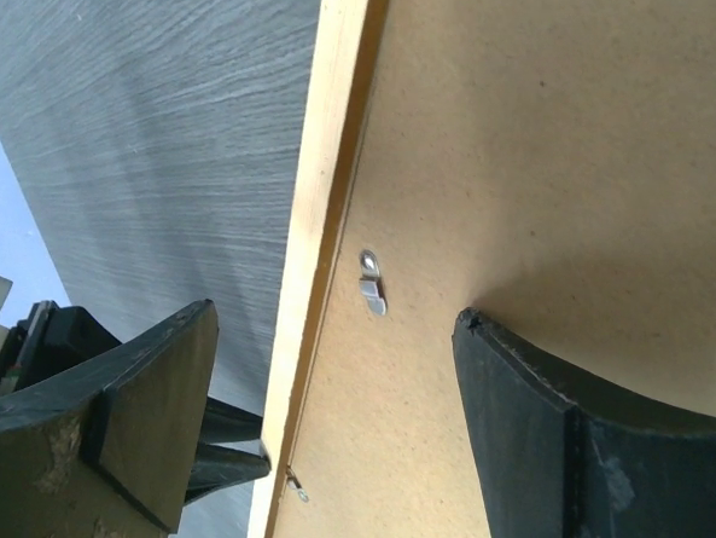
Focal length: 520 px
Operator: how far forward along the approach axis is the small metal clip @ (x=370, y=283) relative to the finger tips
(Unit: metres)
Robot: 0.022
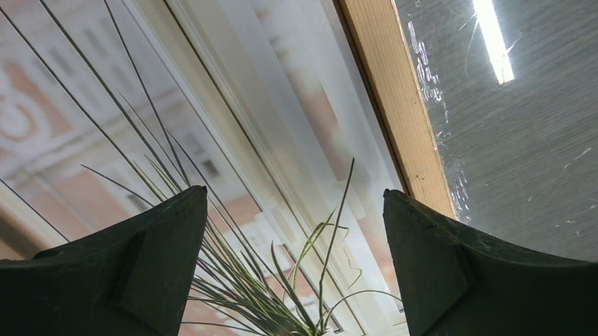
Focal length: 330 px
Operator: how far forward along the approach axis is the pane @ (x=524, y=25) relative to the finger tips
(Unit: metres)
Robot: 0.047
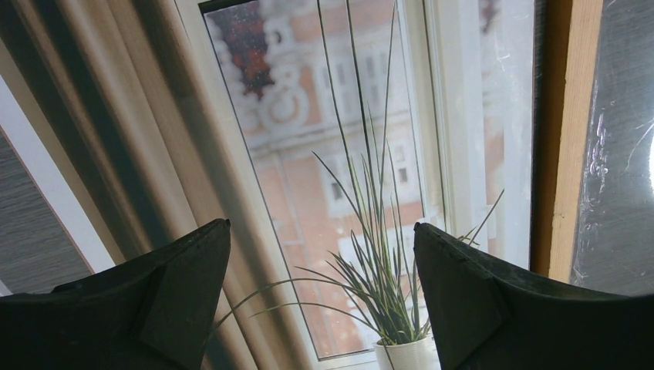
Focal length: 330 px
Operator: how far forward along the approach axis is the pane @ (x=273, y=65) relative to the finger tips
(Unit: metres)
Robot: 0.084
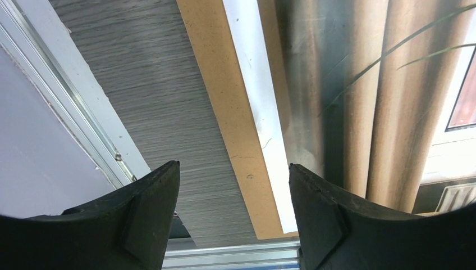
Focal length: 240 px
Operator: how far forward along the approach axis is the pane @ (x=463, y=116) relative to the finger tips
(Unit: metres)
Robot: 0.034
